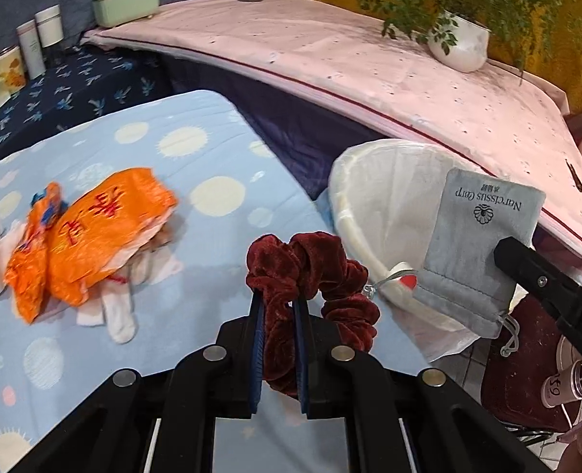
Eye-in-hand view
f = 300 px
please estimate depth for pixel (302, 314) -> 10.0cm
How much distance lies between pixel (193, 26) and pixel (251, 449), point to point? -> 80.0cm
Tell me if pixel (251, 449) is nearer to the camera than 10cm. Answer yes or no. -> no
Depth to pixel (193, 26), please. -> 56.7cm
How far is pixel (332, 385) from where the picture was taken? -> 7.1cm
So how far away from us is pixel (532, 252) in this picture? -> 11.8cm
